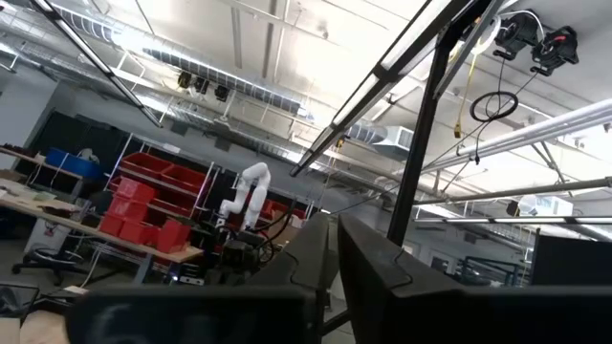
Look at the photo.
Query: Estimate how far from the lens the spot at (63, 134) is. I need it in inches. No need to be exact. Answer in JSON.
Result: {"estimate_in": 170}
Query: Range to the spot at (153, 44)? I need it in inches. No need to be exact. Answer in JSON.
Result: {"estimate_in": 128}
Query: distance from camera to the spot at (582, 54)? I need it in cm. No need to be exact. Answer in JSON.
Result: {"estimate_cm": 208}
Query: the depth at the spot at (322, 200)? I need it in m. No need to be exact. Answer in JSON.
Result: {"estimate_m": 4.73}
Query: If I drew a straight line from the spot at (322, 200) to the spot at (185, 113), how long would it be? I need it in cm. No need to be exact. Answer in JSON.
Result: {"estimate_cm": 236}
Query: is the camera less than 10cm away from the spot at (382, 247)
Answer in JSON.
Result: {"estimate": true}
